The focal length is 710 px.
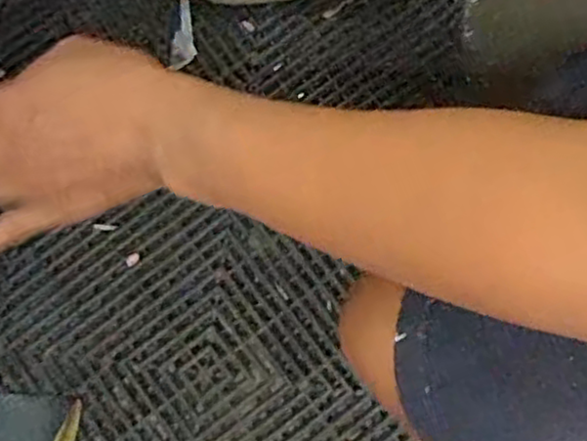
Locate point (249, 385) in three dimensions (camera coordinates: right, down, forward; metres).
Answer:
(-0.040, 0.151, 0.655)

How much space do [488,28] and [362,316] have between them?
1.443 ft

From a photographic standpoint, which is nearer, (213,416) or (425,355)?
(425,355)

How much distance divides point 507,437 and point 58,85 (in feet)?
0.965

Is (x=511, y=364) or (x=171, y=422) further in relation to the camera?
(x=171, y=422)

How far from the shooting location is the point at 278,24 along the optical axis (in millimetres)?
726

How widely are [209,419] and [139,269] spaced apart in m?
0.155

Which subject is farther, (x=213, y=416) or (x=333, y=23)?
(x=333, y=23)

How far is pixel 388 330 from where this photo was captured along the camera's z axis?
34.0cm

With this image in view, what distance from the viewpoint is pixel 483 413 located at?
12.83 inches

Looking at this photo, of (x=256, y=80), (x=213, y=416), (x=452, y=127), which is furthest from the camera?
(x=256, y=80)

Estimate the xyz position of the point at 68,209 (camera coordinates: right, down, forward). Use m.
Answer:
(-0.124, -0.006, 0.404)

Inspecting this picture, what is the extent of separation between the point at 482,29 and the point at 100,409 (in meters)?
0.508

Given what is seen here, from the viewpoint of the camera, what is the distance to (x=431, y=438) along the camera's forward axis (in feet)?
1.108

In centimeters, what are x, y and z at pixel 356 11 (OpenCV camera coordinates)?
(6.4, -21.0, 72.2)

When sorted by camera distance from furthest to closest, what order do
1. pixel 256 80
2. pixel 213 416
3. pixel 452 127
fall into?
pixel 256 80 → pixel 213 416 → pixel 452 127

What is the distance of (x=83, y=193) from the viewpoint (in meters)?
0.398

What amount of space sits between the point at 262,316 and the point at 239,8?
1.013 ft

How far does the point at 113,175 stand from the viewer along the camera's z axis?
0.392 m

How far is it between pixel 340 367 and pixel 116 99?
1.184 feet

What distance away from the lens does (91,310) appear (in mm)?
677

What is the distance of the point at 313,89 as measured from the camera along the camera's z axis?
28.10 inches

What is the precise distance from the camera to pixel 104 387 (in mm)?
661
